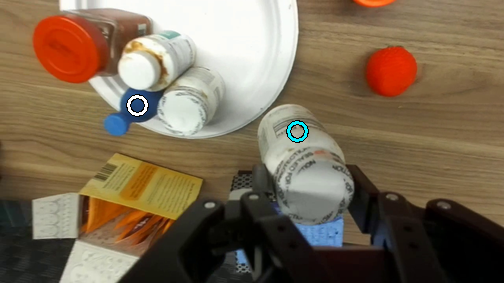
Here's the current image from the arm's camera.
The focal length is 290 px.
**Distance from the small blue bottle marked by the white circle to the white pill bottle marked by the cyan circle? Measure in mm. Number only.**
138

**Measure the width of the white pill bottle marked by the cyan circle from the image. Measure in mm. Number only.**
41

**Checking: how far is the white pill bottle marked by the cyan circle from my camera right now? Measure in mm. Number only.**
163

